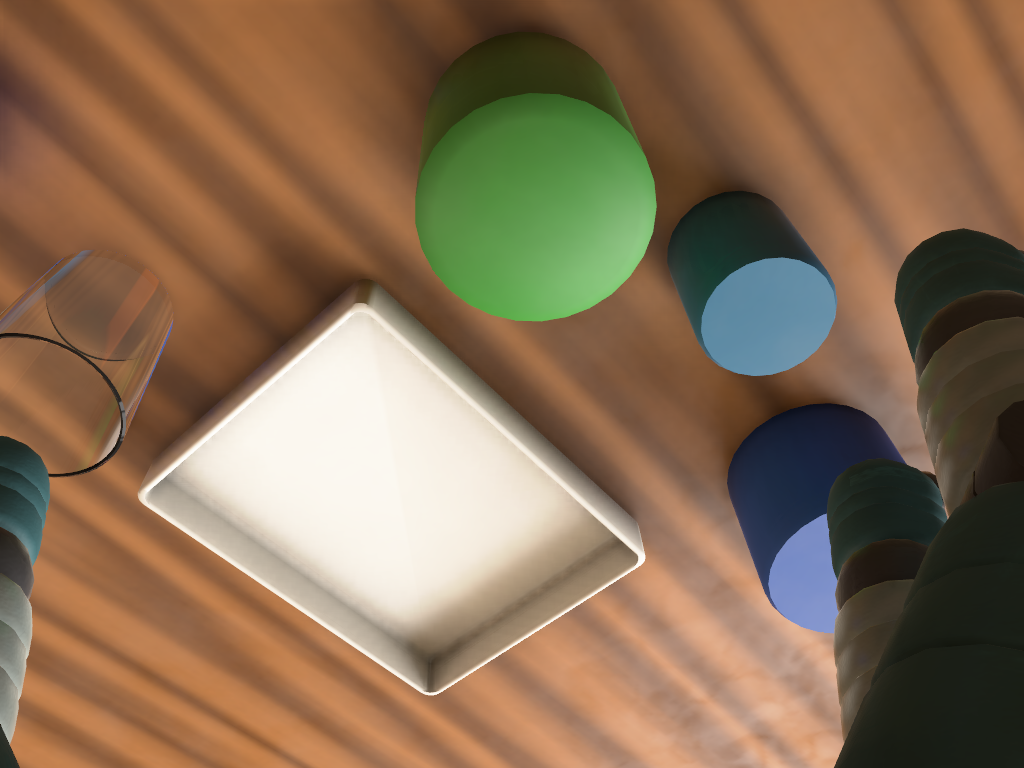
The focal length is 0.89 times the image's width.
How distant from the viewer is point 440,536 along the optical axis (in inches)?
20.71

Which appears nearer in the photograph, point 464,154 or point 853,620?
point 853,620

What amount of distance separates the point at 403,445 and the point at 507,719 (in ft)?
0.792

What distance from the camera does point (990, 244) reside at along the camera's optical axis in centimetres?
11.3

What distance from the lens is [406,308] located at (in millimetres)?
451

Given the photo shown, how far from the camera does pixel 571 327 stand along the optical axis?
1.508 feet

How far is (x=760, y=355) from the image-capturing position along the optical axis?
15.41 inches

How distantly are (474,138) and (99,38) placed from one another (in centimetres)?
18.4

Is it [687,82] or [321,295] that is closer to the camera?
[687,82]

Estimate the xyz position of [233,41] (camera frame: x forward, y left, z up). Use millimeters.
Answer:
(381, 116, 142)

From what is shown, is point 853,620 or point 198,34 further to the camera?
point 198,34

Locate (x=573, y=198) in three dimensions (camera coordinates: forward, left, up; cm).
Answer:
(31.8, -2.1, 6.4)

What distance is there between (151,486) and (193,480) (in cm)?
3.3

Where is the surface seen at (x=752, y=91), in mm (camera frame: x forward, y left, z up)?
(400, -105, 128)

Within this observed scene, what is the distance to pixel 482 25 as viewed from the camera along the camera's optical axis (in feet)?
1.250

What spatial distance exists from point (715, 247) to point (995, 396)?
312 millimetres

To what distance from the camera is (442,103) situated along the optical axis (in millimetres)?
347

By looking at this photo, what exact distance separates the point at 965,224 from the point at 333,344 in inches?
12.23

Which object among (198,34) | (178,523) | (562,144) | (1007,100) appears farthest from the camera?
(178,523)

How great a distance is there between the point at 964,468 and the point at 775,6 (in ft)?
1.138

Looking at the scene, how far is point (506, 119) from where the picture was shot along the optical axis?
303 millimetres

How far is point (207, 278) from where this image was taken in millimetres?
438

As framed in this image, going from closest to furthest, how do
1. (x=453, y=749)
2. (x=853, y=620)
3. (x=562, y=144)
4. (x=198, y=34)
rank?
(x=853, y=620), (x=562, y=144), (x=198, y=34), (x=453, y=749)
